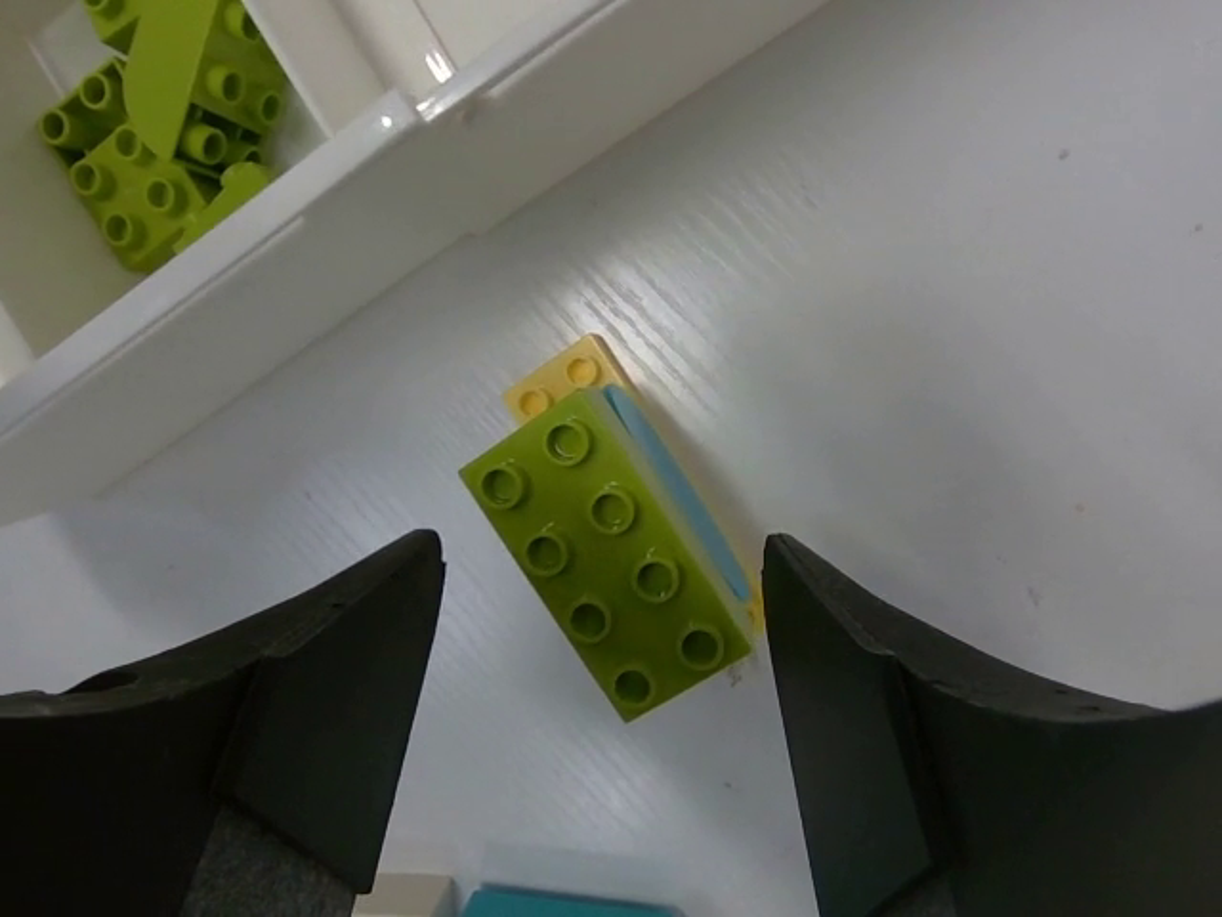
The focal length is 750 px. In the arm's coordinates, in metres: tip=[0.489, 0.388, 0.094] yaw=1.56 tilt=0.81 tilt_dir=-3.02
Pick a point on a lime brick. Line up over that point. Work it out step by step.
Lime brick: pixel (566, 488)
Spot straight below the gripper: (599, 547)
Error right in the picture ≈ -0.007 m
Error up in the picture ≈ 0.012 m
Picture right, in the arm's axes = (cos(yaw), sin(yaw)) = (cos(1.56), sin(1.56)) = (0.011, 1.000)
Picture up, in the arm's axes = (-sin(yaw), cos(yaw)) = (-1.000, 0.011)
Move = error right × picture right + error up × picture up = -0.007 × (0.011, 1.000) + 0.012 × (-1.000, 0.011) = (-0.012, -0.007) m
Target = tip + move = (0.489, 0.388) + (-0.012, -0.007) = (0.477, 0.381) m
Distance to move = √((-0.012)² + (-0.007)²) = 0.014 m
Lined up before moving (within 0.02 m)? 0.014 < 0.02, so yes
